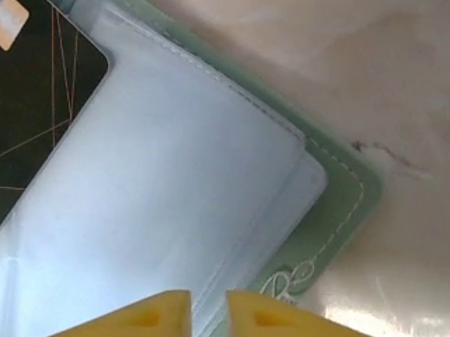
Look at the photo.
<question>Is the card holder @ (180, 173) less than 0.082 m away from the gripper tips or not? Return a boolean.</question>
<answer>true</answer>
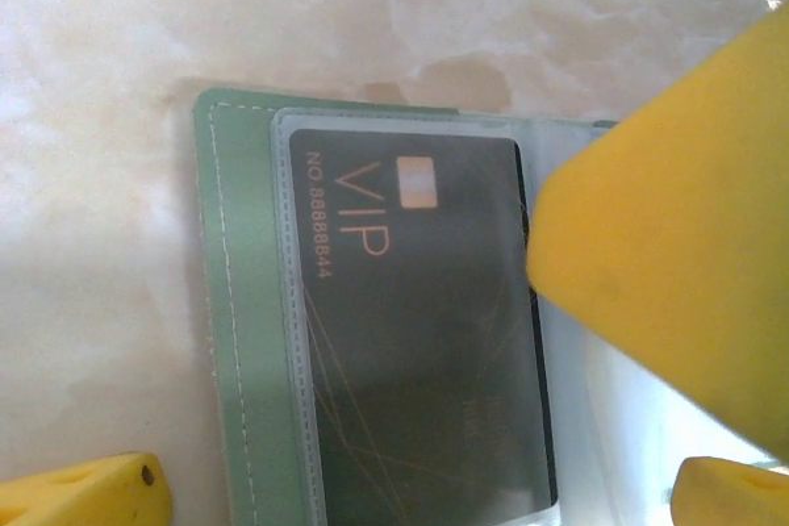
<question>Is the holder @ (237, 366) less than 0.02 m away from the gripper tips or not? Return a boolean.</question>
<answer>false</answer>
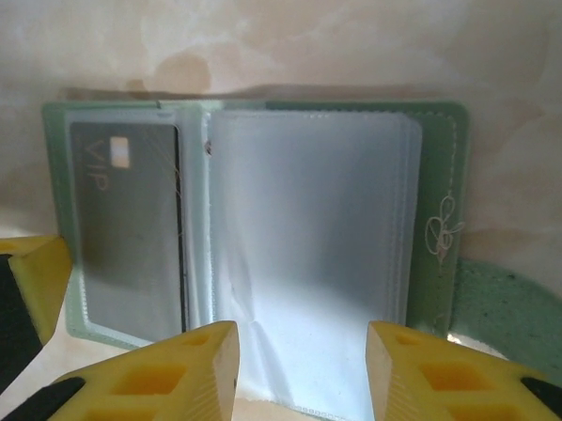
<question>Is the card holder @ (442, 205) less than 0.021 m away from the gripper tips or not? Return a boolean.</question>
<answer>false</answer>
